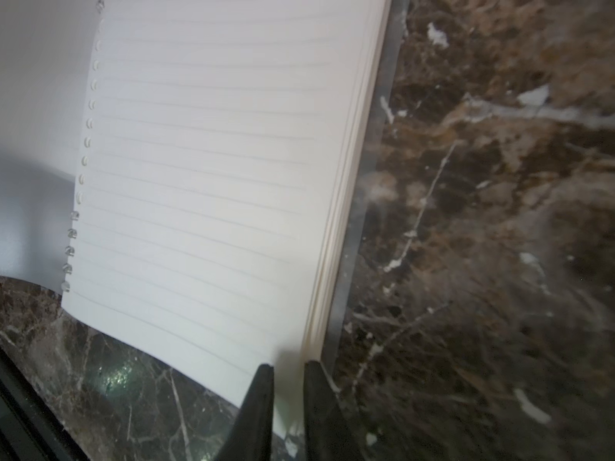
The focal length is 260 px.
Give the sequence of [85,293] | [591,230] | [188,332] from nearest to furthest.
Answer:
[591,230], [188,332], [85,293]

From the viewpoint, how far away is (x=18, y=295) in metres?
0.177

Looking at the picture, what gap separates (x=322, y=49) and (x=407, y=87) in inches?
1.40

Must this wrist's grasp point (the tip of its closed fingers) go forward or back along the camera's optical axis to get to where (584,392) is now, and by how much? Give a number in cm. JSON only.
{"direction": "back", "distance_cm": 1.8}

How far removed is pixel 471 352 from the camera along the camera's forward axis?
8.6cm

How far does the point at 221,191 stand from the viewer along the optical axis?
11.3 centimetres

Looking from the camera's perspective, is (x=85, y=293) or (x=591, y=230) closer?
(x=591, y=230)

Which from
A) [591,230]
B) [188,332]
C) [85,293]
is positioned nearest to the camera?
[591,230]

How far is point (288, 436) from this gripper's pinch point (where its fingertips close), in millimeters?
28

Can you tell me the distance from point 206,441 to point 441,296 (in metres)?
0.118

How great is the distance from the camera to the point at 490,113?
0.087 meters

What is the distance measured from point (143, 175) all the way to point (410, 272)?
0.437 ft

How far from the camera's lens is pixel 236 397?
111 mm

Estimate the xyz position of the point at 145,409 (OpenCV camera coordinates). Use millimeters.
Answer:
(-86, 88, 129)

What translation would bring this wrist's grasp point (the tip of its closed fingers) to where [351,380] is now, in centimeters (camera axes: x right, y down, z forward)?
(2.3, 0.1, 0.2)

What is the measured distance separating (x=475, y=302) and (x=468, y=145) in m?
0.047

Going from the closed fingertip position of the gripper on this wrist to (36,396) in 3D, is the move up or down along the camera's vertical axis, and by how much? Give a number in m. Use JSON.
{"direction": "down", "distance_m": 0.056}

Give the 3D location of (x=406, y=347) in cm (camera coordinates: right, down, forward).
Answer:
(3.4, 3.7, 9.2)

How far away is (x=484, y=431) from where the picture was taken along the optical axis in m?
0.084

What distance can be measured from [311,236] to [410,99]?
0.058m

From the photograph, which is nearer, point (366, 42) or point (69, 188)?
point (366, 42)

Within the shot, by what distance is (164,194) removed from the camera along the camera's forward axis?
12.4cm

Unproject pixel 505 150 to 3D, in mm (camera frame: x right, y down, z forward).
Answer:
(61, -23, 85)

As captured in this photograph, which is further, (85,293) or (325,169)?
(85,293)

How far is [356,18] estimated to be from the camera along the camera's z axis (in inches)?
3.88

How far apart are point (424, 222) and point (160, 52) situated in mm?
146

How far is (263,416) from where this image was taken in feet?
0.223
